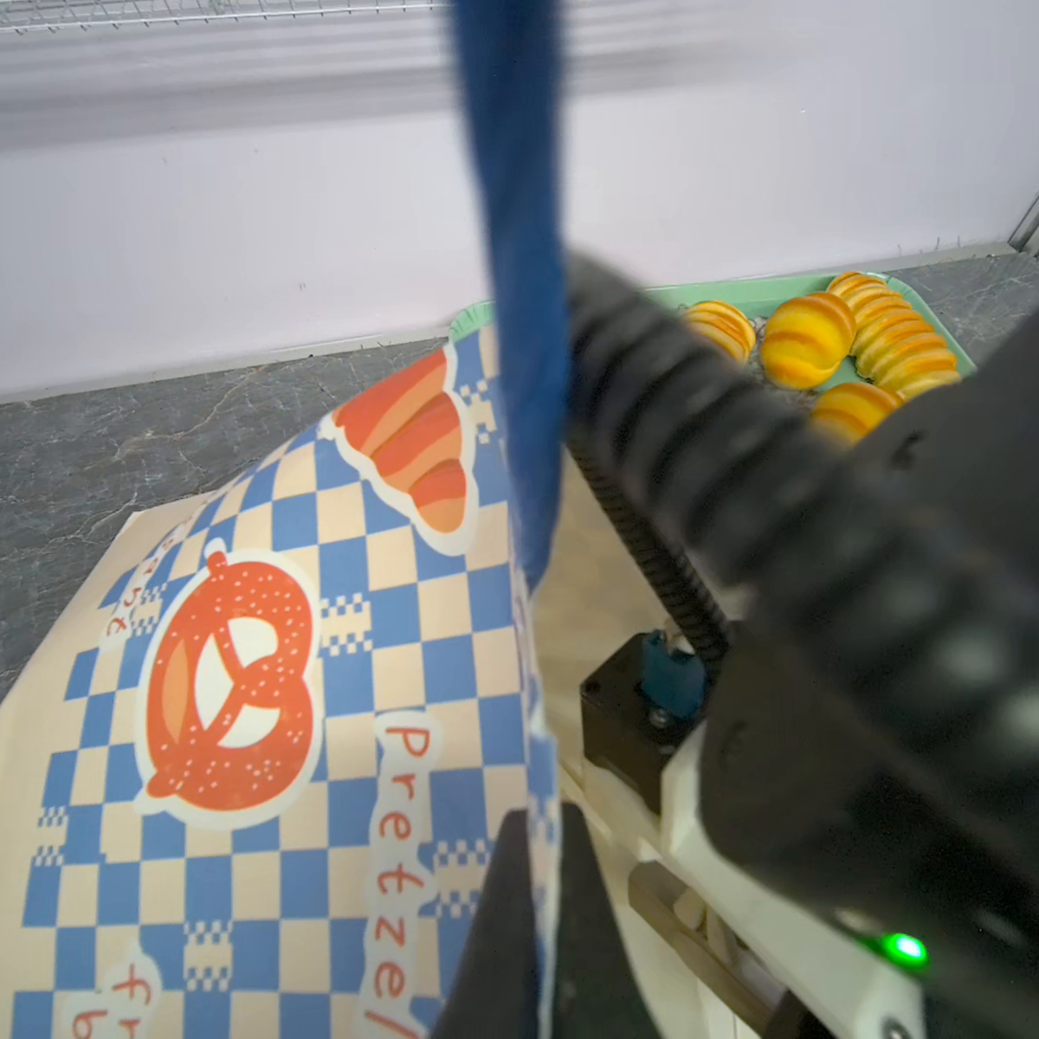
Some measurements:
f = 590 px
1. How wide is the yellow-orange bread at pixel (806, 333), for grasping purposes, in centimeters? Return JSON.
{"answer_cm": 6.8}
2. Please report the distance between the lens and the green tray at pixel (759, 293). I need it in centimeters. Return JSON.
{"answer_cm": 57.7}
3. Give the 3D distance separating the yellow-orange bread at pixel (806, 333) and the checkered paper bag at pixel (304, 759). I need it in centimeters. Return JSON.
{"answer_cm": 47.3}
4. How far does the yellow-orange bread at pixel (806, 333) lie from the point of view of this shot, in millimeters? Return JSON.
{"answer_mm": 473}
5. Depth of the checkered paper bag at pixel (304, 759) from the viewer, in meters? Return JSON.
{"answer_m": 0.142}
